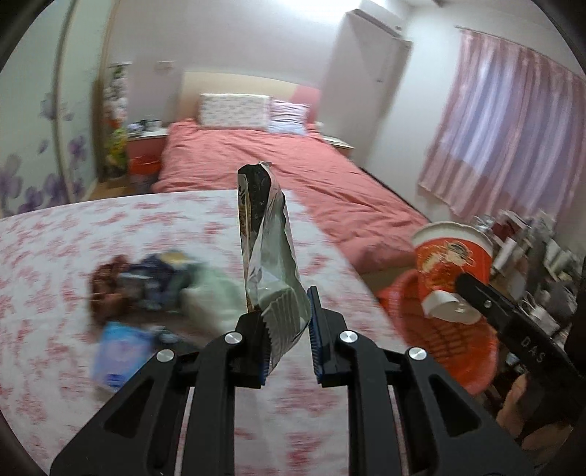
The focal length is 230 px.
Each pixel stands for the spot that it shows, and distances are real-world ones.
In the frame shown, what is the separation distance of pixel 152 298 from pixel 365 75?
3222mm

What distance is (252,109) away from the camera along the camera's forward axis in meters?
1.900

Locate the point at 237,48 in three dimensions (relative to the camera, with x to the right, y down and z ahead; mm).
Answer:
(-542, -1900, 1609)

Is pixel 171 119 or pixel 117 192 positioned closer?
pixel 117 192

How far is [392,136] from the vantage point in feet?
8.858

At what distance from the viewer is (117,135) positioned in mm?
1472

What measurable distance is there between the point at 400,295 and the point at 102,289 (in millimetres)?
428

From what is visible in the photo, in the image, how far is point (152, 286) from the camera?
195 mm

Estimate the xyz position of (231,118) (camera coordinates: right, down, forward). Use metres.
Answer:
(-0.560, -1.114, 1.830)

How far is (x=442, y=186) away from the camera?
6.976ft

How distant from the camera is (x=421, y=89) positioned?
6.912 ft

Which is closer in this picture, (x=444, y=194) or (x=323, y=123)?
(x=444, y=194)

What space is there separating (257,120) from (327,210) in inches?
56.80

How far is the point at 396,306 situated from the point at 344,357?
294mm

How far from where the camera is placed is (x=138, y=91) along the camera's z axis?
145.2 cm

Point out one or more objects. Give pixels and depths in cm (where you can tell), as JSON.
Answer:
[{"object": "orange-red plastic basket", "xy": [472, 363]}, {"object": "blue tissue pack", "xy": [121, 348], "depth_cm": 14.9}, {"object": "crumpled silver foil snack bag", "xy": [271, 256]}, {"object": "cup", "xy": [452, 260], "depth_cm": 15.5}, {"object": "floral tablecloth", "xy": [110, 234], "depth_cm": 27.7}, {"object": "pale green cloth", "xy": [216, 297], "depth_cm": 20.6}]

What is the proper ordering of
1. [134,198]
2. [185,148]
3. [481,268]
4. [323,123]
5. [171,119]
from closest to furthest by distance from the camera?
[481,268] < [134,198] < [185,148] < [171,119] < [323,123]

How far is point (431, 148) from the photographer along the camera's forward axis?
2130mm
